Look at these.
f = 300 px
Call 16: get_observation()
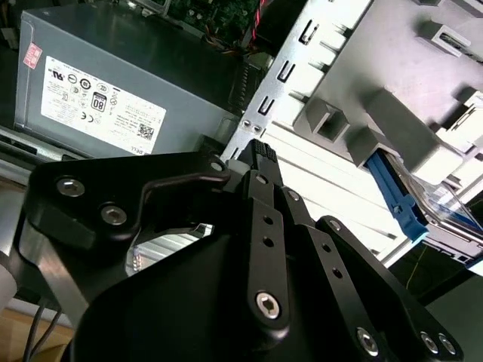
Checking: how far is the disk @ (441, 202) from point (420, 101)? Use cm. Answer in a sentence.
It's about 11.9 cm.
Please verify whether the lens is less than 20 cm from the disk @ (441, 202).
No.
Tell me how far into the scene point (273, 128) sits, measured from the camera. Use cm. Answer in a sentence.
Its depth is about 36.8 cm.
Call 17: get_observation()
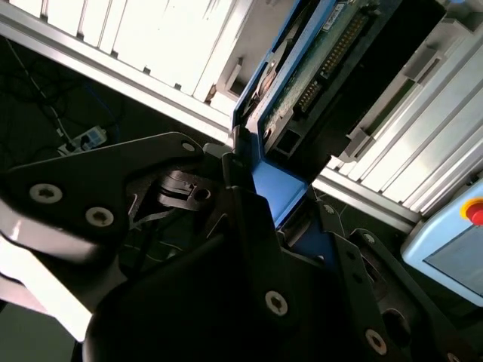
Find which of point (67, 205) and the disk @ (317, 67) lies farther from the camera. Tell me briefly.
The disk @ (317, 67), I'd say.
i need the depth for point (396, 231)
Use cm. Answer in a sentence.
I'd estimate 48.6 cm.
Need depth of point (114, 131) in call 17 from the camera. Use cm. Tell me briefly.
About 128.2 cm from the camera.
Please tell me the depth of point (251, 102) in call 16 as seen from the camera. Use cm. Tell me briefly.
Roughly 17.3 cm.
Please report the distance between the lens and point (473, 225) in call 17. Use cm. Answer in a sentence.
That's 41.9 cm.
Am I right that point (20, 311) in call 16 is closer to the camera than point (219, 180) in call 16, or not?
No.
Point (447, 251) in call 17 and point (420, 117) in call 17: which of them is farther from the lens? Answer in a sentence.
Point (447, 251) in call 17 is the farther one.
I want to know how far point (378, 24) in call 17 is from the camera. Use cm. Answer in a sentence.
I'd say 10.0 cm.
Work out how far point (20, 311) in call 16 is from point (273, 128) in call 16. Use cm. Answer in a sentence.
I get 102.2 cm.
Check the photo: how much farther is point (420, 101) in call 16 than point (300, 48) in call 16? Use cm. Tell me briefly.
Around 17.6 cm deeper.
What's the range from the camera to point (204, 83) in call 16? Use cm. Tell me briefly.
Maybe 21.1 cm.
